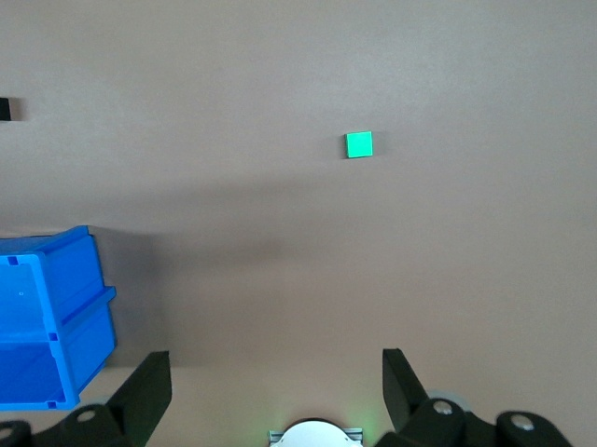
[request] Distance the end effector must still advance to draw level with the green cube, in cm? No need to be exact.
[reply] 38 centimeters.
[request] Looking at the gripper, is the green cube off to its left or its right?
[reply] Right.
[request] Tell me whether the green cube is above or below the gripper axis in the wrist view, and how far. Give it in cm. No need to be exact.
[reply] 14 centimeters up.
